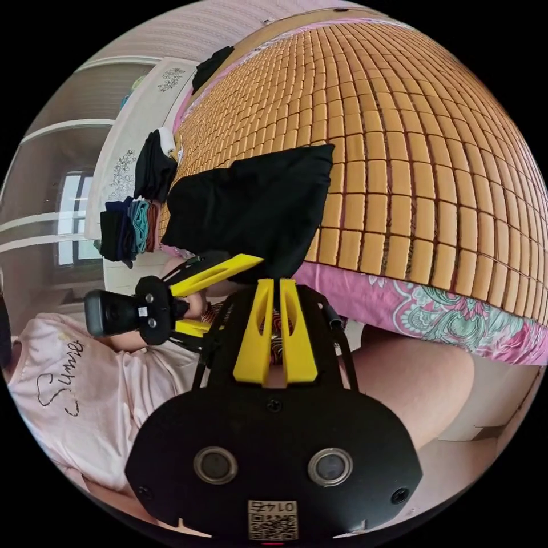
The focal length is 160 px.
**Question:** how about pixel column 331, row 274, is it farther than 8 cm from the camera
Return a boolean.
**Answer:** True

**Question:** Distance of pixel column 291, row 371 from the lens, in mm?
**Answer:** Approx. 60 mm

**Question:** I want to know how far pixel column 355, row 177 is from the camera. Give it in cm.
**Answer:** Approx. 15.1 cm

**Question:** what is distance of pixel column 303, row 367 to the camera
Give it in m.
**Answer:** Approx. 0.061 m

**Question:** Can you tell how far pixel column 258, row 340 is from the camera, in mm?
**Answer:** Approx. 73 mm

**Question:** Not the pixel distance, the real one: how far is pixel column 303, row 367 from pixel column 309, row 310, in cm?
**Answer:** Approx. 3.5 cm

